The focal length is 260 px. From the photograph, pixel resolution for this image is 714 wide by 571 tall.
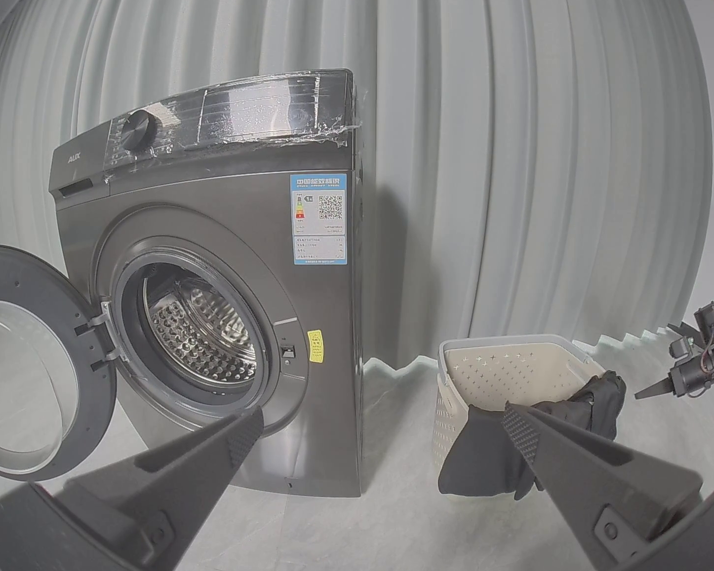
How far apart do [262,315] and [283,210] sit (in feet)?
0.525

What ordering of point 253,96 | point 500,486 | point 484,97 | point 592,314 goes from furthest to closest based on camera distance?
point 592,314 → point 484,97 → point 500,486 → point 253,96

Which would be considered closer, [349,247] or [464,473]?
[349,247]

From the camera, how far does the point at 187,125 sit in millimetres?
266

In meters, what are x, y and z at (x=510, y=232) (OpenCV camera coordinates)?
(0.571, -0.199, 0.841)

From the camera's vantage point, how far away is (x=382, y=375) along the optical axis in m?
1.044

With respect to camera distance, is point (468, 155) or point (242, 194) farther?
point (468, 155)

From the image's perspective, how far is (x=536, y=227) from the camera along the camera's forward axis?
86.2cm

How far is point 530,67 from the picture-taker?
1.959ft

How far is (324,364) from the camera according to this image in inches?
15.11

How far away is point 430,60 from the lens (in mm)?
660

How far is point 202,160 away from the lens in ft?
0.927

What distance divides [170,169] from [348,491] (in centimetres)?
74.2

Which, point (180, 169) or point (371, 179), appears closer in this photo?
point (180, 169)

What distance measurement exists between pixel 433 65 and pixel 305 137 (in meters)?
0.780

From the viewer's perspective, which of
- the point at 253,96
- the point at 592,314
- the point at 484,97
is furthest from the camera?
the point at 592,314

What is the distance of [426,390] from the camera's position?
0.937 meters

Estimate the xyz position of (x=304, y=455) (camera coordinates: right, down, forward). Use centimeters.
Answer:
(-11.4, 35.2, 47.1)

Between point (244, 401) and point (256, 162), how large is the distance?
0.399m

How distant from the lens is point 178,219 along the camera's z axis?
1.065ft

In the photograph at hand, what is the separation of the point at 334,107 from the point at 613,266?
4.556ft

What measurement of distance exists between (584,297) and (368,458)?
111.5cm

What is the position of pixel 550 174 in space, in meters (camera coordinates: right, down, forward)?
(0.737, -0.430, 0.770)
